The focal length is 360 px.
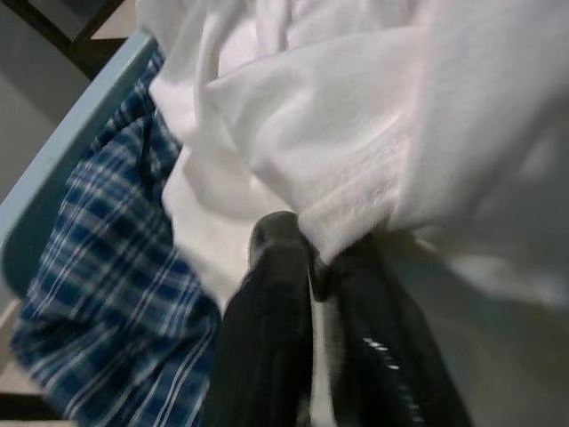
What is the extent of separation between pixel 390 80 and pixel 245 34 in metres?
0.111

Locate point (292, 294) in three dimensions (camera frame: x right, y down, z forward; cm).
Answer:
(0.1, 1.4, 6.2)

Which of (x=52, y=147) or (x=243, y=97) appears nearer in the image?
(x=243, y=97)

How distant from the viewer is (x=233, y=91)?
121 millimetres

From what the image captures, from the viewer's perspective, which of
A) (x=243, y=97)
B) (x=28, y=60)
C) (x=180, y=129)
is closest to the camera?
(x=243, y=97)

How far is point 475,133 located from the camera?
0.192ft

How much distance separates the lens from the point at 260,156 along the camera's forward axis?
0.341 ft

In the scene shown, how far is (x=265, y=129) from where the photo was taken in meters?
0.102

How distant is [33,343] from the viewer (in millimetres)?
160

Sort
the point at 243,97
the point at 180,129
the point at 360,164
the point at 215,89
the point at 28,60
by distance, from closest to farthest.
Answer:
the point at 360,164 → the point at 243,97 → the point at 215,89 → the point at 180,129 → the point at 28,60

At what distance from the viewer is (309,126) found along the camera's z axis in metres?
0.088

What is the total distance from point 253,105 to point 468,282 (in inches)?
2.97

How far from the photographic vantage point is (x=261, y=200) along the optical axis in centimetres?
16.1

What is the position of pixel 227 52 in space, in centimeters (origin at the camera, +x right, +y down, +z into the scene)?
(-2.8, -7.6, 16.8)

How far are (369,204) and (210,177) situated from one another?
0.132 m

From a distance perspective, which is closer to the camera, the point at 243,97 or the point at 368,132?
the point at 368,132

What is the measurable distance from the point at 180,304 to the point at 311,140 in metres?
0.123

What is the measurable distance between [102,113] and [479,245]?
23.7 centimetres

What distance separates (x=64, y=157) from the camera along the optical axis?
214 millimetres

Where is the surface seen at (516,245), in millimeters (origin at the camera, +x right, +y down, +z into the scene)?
(47, 7, 72)

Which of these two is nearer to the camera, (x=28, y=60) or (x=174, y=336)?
(x=174, y=336)

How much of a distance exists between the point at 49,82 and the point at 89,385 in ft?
3.118

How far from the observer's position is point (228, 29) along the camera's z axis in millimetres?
165
